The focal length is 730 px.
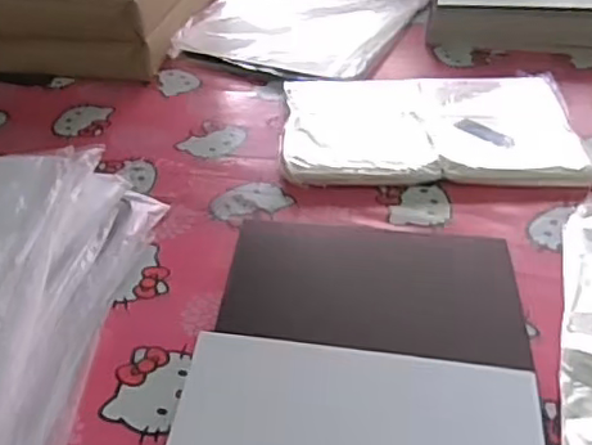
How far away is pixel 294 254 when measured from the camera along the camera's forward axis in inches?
27.87

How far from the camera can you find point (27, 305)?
560mm

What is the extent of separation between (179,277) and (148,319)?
5.6 cm

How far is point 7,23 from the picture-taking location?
0.996 meters

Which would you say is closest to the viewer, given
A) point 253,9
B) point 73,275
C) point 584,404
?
point 584,404

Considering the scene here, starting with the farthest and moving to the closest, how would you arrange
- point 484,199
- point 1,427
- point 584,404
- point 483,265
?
point 484,199 → point 483,265 → point 584,404 → point 1,427

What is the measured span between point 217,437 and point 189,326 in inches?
4.98

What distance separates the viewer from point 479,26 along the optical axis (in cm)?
105.4

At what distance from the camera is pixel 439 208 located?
76.0cm

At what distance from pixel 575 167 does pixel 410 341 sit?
29.3 cm

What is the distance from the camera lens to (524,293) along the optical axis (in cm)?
65.8

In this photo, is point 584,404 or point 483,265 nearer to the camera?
point 584,404

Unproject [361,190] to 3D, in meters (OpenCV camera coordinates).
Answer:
(0.069, -0.036, 0.784)

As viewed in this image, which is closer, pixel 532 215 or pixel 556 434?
pixel 556 434

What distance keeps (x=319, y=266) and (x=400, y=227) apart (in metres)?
0.100

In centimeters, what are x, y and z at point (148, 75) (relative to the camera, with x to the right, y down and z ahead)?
(-20.9, -20.8, 99.6)

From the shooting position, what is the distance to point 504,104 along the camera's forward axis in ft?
2.823

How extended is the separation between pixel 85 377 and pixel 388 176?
37.2 centimetres

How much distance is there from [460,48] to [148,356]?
0.675 meters

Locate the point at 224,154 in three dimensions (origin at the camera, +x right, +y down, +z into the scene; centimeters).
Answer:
(-8.6, -8.1, 85.2)

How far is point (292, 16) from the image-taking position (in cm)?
115.9

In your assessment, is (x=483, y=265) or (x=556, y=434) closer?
(x=556, y=434)

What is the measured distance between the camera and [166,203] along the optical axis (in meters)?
0.764
